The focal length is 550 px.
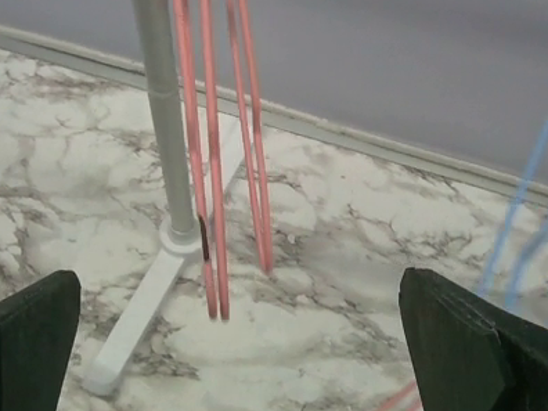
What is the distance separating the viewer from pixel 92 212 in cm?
63.1

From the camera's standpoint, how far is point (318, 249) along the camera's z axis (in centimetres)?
62.4

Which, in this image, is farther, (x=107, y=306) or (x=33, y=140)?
(x=33, y=140)

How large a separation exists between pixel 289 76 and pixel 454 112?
20.3 cm

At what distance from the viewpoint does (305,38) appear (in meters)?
0.626

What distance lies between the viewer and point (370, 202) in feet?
2.161

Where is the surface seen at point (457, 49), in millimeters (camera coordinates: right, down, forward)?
(191, -163, 571)

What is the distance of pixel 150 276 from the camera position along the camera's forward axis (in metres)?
0.575

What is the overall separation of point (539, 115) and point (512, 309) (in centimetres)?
21.7

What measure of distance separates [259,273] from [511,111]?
33.7cm

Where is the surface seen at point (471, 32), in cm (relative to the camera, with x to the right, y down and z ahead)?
(19.8, -17.4, 55.0)

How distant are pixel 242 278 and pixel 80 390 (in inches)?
7.87

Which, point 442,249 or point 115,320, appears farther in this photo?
point 442,249

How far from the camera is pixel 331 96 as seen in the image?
27.15 inches

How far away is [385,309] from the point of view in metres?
0.593

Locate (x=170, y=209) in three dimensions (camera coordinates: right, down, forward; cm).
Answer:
(-10.3, 0.4, 54.1)

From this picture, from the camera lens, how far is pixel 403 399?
1.791 feet

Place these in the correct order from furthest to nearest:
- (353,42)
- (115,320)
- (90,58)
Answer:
(90,58), (353,42), (115,320)

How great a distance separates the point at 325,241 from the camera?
24.78 inches

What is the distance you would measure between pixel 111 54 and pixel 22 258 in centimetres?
31.4

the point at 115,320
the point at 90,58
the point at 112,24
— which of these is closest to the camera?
the point at 115,320

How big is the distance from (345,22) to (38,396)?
0.544 m

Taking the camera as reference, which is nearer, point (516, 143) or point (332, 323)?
point (332, 323)
